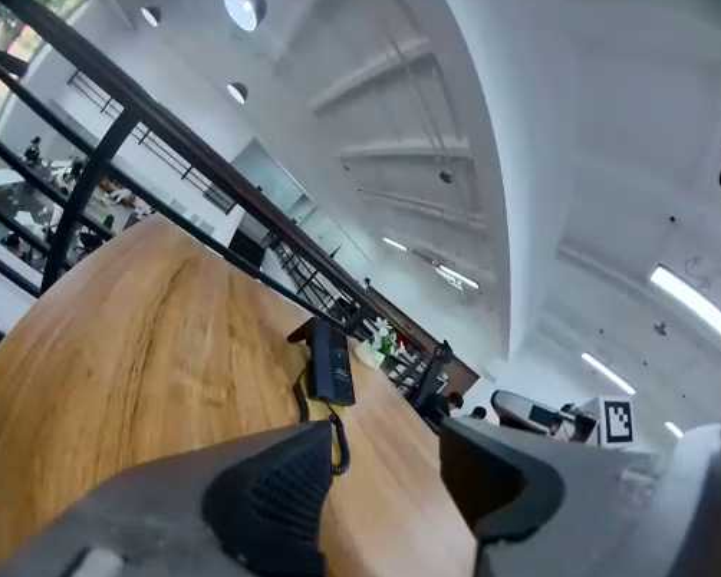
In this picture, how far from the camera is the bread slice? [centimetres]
No bread slice in this image
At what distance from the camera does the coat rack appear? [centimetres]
Coat rack not found
